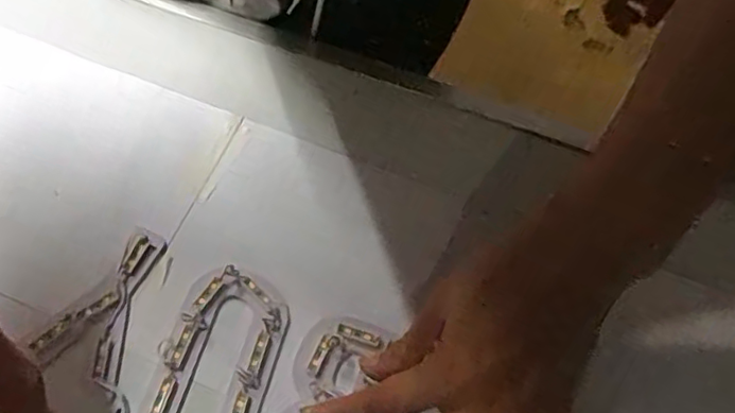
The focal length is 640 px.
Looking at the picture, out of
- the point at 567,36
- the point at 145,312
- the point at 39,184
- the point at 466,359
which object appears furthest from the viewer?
the point at 567,36

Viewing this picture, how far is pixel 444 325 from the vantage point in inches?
13.25

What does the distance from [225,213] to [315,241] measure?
63mm

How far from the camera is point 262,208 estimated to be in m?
0.429

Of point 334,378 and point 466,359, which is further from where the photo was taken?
point 334,378

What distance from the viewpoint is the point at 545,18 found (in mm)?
960

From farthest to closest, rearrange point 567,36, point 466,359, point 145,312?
point 567,36, point 145,312, point 466,359

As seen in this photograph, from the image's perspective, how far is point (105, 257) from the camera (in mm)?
395

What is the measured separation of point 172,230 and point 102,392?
0.376ft

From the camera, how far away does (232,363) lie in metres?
0.365

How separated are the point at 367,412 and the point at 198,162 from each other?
209 millimetres

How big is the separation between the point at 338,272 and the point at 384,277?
1.16 inches

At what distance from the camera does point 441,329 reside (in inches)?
13.30

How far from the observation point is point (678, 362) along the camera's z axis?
429 mm

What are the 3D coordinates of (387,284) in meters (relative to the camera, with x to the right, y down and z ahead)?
(0.011, 0.050, 0.420)

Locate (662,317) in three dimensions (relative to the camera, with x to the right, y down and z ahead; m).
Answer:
(0.179, 0.071, 0.439)

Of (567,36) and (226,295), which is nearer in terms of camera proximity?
(226,295)

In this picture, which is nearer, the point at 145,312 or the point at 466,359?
the point at 466,359

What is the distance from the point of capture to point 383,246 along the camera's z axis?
434 millimetres

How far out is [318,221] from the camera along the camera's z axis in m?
0.433

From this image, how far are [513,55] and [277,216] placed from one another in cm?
66.7

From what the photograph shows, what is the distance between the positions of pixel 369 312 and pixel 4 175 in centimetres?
26.0

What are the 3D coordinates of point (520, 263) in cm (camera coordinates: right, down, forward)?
(7.2, 2.9, 33.4)
